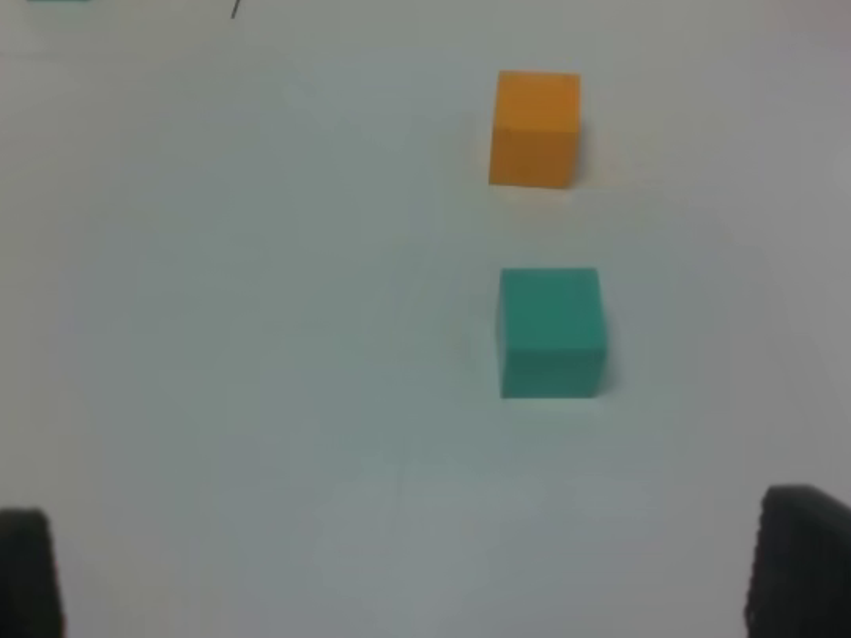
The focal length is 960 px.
**Please report the left/right offset of the teal cube at (x=550, y=331) from the gripper. (Unit: mm)**
Right 79 mm

**Would the gripper still be short of the teal cube at (x=550, y=331) after advancing 140 mm in the direction it points?**
Yes

